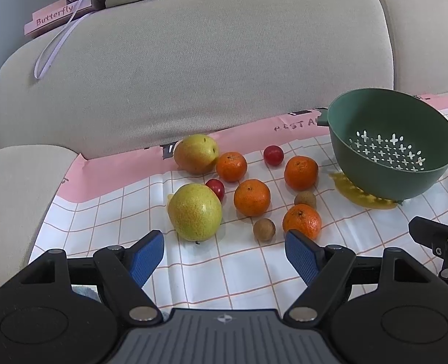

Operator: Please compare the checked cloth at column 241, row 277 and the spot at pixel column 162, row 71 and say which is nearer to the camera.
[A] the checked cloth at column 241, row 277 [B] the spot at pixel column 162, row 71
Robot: [A] the checked cloth at column 241, row 277
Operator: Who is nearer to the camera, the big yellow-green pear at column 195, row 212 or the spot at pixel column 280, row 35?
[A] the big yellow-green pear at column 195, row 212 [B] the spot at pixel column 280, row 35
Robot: [A] the big yellow-green pear at column 195, row 212
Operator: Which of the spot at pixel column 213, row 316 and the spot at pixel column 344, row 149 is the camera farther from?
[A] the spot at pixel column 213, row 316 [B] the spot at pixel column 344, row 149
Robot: [B] the spot at pixel column 344, row 149
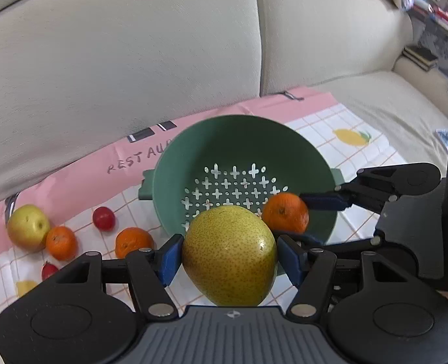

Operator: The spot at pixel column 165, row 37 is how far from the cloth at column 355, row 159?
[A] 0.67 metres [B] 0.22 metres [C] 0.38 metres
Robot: [C] 0.38 metres
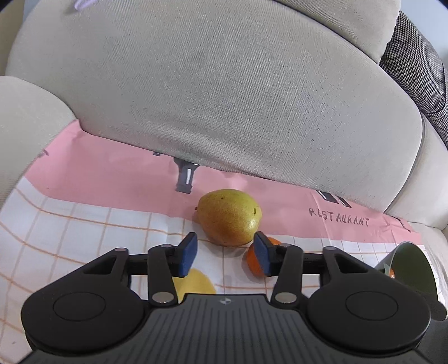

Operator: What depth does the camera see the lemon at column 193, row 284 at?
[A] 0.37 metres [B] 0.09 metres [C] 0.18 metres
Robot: [C] 0.18 metres
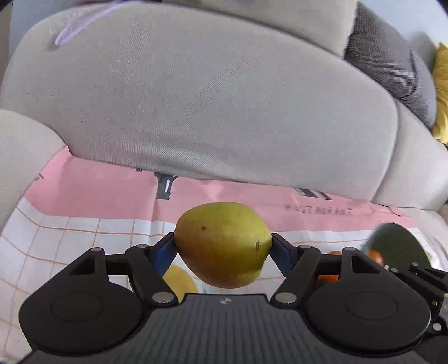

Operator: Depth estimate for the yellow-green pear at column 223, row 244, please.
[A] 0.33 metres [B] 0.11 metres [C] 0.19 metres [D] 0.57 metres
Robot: [B] 0.11 metres
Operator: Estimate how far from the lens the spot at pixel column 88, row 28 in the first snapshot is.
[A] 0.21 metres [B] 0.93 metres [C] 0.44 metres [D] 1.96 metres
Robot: [C] 0.44 metres
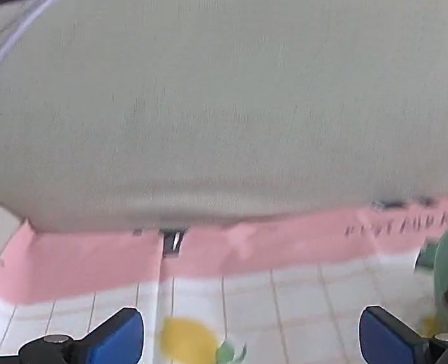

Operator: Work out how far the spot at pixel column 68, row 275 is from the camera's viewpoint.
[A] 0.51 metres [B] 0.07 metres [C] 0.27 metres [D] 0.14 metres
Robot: [A] 0.51 metres
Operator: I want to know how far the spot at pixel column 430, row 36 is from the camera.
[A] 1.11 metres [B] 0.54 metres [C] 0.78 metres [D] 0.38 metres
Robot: [B] 0.54 metres
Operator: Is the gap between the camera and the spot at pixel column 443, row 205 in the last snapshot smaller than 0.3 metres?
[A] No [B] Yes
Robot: [A] No
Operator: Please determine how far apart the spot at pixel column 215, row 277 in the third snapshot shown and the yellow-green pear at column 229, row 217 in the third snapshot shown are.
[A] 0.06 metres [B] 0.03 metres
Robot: [A] 0.06 metres
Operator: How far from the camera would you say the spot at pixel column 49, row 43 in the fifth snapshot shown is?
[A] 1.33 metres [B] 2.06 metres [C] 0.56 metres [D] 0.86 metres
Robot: [C] 0.56 metres
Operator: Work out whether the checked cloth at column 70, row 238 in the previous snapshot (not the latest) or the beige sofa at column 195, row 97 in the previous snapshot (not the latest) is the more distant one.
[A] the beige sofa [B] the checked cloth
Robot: [A] the beige sofa
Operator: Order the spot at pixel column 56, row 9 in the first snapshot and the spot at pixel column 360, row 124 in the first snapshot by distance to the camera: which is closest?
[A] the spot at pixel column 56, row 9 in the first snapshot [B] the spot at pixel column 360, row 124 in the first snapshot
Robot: [B] the spot at pixel column 360, row 124 in the first snapshot
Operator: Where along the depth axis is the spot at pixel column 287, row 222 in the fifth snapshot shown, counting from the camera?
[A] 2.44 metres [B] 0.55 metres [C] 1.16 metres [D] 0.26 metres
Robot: [B] 0.55 metres
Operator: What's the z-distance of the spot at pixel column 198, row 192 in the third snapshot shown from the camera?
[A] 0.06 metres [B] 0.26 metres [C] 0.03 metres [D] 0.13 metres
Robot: [B] 0.26 metres
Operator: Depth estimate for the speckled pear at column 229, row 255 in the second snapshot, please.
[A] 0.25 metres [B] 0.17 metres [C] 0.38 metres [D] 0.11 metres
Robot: [D] 0.11 metres
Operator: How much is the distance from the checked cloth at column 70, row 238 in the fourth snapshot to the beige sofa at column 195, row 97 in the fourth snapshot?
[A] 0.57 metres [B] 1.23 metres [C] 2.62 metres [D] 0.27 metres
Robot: [D] 0.27 metres
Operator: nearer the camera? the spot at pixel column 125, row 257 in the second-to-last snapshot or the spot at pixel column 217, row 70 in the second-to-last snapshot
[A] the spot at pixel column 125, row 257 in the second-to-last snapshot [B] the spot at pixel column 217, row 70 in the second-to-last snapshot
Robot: [A] the spot at pixel column 125, row 257 in the second-to-last snapshot
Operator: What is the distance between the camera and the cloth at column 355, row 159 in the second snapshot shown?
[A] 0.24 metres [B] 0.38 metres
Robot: [B] 0.38 metres
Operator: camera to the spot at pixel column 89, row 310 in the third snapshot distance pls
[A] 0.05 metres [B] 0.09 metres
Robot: [A] 0.05 metres
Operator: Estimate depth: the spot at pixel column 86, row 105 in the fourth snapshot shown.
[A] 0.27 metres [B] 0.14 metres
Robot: [A] 0.27 metres
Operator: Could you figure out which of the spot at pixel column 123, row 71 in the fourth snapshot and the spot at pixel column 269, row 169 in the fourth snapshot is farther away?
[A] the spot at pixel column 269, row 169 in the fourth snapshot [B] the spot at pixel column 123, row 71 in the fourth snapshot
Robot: [A] the spot at pixel column 269, row 169 in the fourth snapshot
